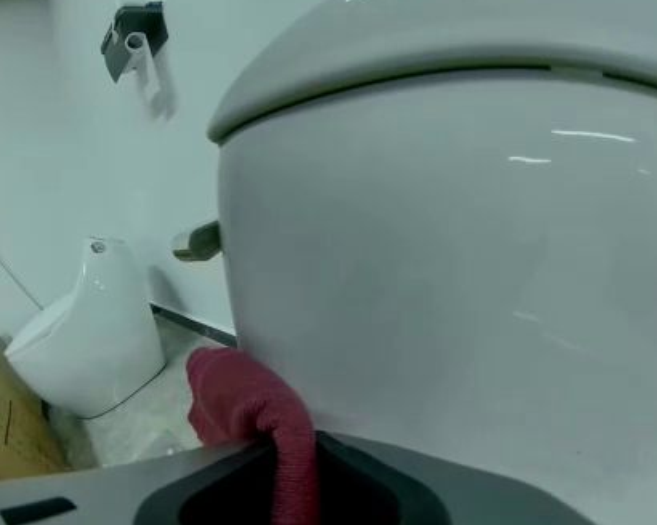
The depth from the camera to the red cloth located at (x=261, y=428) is 0.081 meters.
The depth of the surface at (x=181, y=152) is 0.567 meters.
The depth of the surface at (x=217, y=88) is 0.431 meters.
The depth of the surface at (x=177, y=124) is 0.528 meters.
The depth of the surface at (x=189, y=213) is 0.664 meters.
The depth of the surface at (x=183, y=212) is 0.678 meters.
